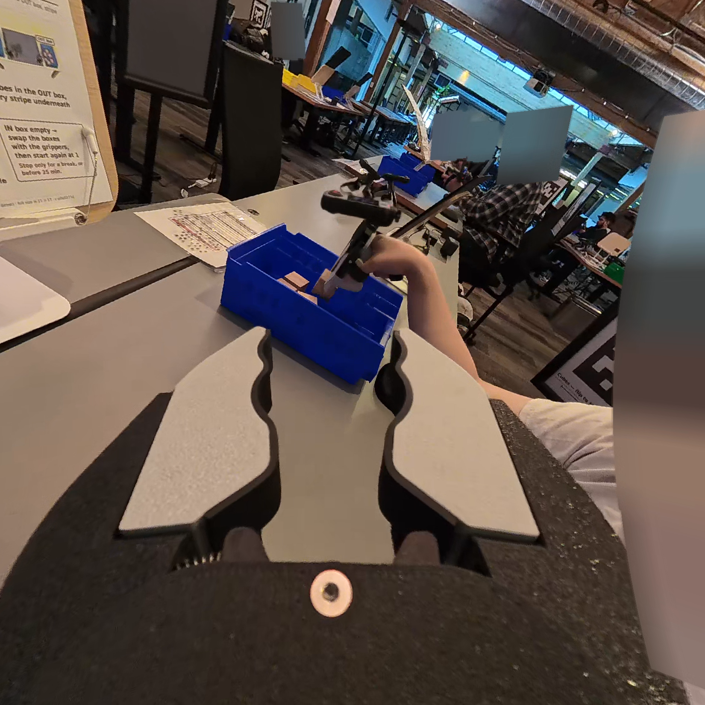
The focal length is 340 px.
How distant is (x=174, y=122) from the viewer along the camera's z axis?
10.818ft

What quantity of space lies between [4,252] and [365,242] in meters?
0.501

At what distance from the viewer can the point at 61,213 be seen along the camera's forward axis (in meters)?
0.318

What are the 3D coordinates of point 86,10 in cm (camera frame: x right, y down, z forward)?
(-191.0, -245.2, 236.8)

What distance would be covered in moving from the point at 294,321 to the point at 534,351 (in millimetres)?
3309

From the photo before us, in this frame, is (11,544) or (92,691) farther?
(11,544)

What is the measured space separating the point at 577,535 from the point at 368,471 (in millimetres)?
424

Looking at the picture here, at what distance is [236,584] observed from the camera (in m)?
0.049

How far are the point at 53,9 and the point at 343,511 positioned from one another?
22.03 inches

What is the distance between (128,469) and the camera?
0.069 meters

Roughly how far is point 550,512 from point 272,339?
53.5cm

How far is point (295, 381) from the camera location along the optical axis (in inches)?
20.54

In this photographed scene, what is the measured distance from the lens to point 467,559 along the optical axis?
64mm

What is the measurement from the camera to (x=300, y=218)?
1.108 meters

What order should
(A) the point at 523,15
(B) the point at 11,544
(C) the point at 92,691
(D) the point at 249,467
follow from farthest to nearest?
1. (A) the point at 523,15
2. (B) the point at 11,544
3. (D) the point at 249,467
4. (C) the point at 92,691

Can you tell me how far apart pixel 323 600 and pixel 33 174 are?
42.9 cm

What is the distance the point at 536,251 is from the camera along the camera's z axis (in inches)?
84.90

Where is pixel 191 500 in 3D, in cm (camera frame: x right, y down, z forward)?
(-3.1, 2.8, 6.4)

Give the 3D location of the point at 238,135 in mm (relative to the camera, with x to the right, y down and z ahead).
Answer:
(-397, -750, 1169)

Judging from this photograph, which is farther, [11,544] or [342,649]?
[11,544]

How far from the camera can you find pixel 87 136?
0.337 meters

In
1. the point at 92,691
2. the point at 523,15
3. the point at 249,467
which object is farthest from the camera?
the point at 523,15

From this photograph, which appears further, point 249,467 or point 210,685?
point 249,467
